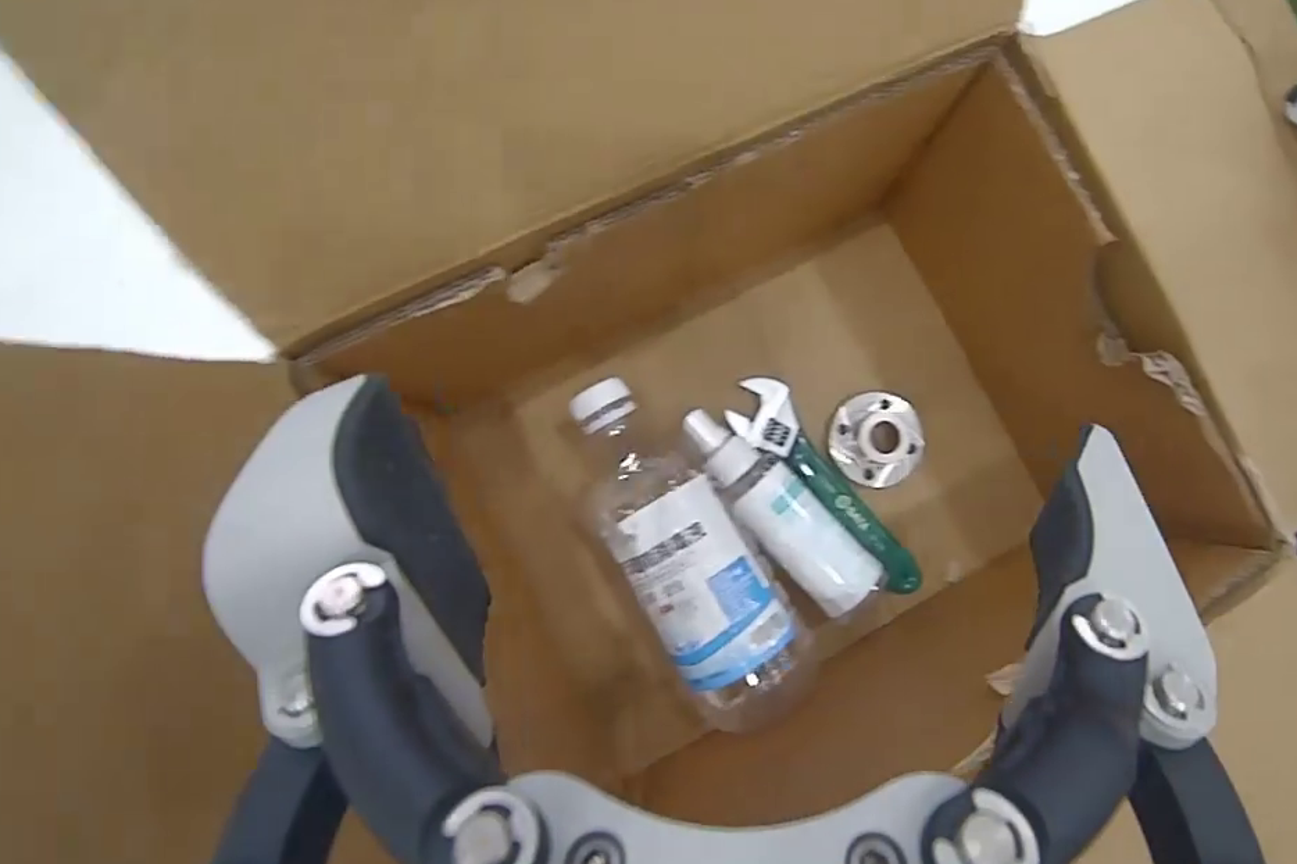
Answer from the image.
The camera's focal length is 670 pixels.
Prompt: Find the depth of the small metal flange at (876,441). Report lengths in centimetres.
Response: Close to 38.9 centimetres.

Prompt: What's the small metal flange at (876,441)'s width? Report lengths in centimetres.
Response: The small metal flange at (876,441): about 5.7 centimetres.

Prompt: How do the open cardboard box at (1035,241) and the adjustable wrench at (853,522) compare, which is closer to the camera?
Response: Should be the open cardboard box.

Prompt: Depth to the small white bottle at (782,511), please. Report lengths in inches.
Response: Estimated at 13.5 inches.

